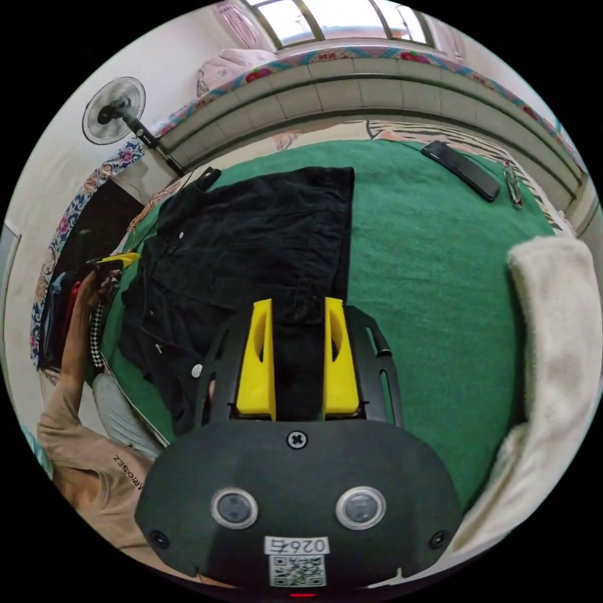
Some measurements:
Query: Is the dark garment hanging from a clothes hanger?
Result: No, it's lying flat.
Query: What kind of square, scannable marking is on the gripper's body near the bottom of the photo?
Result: A black-and-white QR code
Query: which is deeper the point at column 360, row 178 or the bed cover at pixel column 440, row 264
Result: point at column 360, row 178
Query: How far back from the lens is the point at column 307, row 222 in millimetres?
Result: 257
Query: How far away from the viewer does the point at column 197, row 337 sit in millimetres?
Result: 267
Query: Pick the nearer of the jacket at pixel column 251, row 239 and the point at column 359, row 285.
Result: point at column 359, row 285
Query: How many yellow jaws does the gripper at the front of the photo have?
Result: The gripper has two yellow jaws.
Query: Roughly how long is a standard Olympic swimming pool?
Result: 50 metres
